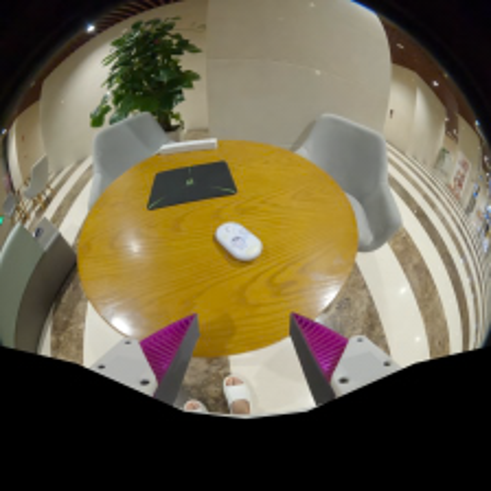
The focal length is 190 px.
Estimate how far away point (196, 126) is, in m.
3.518
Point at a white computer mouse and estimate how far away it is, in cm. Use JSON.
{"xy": [237, 242], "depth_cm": 36.3}
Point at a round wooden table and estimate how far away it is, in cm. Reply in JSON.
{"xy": [154, 264], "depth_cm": 35.4}
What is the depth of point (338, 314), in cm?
115.4
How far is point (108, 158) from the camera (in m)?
0.908
